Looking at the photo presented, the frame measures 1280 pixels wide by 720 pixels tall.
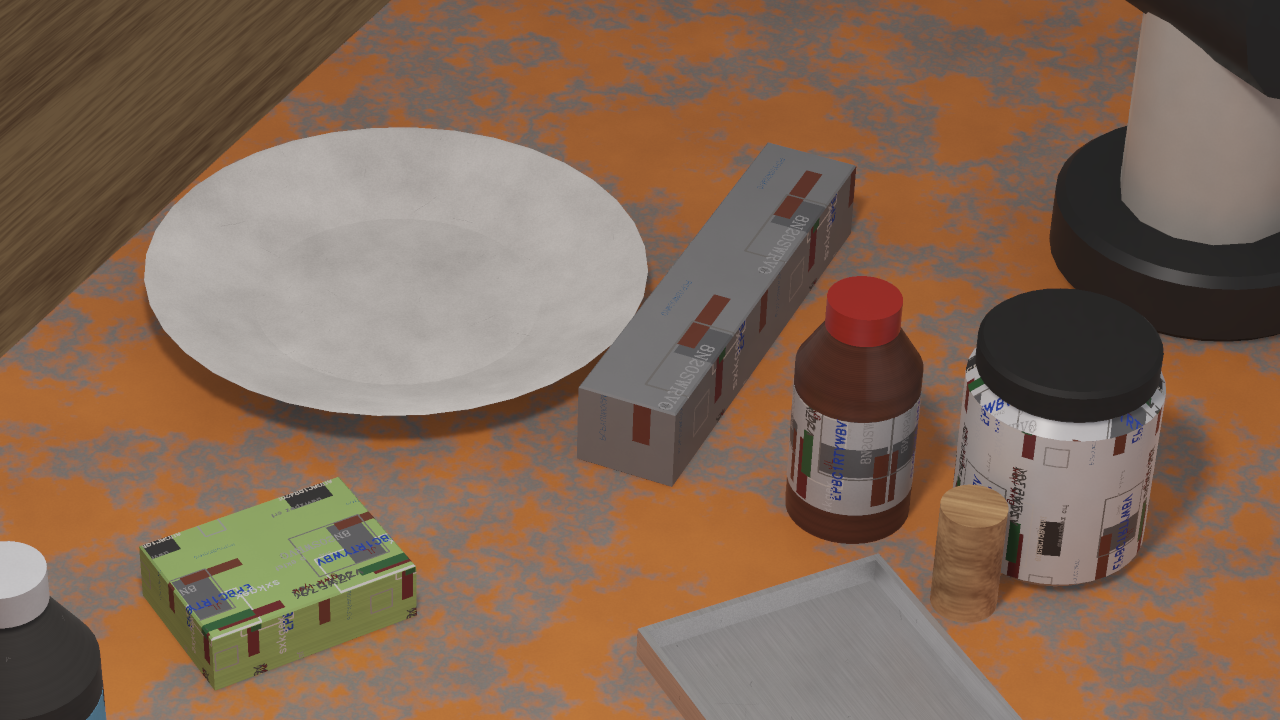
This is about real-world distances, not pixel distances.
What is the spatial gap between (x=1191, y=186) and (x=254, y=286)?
1.361ft

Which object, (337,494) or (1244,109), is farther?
(1244,109)

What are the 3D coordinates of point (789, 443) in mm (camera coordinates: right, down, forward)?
(61, 34, 1354)

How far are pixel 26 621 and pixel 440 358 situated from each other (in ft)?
1.165

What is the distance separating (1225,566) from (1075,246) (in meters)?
0.197

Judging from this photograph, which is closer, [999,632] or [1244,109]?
[999,632]

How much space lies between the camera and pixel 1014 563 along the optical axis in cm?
132.7

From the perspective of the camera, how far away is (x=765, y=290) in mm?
1430

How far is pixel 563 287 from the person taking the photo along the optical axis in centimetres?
147.9

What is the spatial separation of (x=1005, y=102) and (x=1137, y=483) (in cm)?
36.1

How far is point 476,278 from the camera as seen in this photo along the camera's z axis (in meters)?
1.489

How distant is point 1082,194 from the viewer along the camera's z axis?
4.929 ft

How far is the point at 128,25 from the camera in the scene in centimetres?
345.2

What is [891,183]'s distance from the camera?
156.8 centimetres

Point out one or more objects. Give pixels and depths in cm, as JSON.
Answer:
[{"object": "cylinder", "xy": [968, 553], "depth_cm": 129.6}, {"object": "box", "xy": [277, 582], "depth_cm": 128.3}]

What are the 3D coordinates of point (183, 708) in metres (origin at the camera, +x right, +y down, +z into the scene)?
(-0.173, 0.132, 1.264)

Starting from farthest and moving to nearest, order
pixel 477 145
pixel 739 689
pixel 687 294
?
pixel 477 145 → pixel 687 294 → pixel 739 689

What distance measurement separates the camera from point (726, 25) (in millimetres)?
1680
